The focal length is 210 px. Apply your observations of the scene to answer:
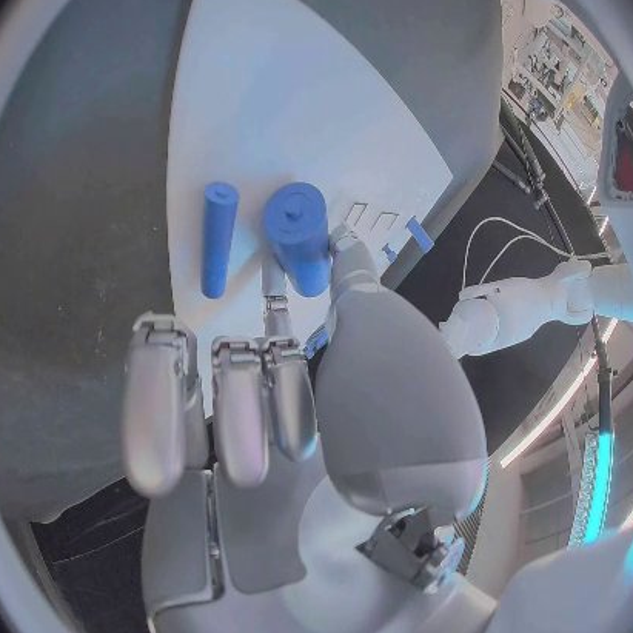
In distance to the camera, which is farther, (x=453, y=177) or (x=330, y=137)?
(x=453, y=177)

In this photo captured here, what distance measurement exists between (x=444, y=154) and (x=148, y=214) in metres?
0.30

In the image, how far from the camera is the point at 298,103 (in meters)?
0.07

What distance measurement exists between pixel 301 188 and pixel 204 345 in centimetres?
12.9

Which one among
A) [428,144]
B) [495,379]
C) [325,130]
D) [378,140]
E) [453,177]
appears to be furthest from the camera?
[495,379]

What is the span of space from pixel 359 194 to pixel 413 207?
0.486 ft

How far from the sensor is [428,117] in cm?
13.4

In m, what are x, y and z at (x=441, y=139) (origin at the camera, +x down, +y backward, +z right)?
(-0.157, -0.172, 0.137)

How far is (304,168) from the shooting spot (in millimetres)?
103

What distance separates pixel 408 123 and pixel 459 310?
0.31 meters

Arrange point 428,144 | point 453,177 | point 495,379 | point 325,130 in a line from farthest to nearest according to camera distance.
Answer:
point 495,379 → point 453,177 → point 428,144 → point 325,130

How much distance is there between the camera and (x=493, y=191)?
50.4 centimetres

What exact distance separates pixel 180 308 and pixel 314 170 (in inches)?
4.14

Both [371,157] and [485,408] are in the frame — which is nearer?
[371,157]

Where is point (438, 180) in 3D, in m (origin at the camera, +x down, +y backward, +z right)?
(-0.160, -0.250, 0.179)

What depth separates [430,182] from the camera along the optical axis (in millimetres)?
234

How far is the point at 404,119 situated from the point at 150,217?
0.541 ft

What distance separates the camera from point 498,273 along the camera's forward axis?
557mm

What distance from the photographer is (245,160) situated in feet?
0.26

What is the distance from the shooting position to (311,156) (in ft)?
0.33

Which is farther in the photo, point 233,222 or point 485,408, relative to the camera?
point 485,408

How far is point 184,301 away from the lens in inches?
4.41

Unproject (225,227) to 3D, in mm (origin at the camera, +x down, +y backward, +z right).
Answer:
(-30, -79, -38)
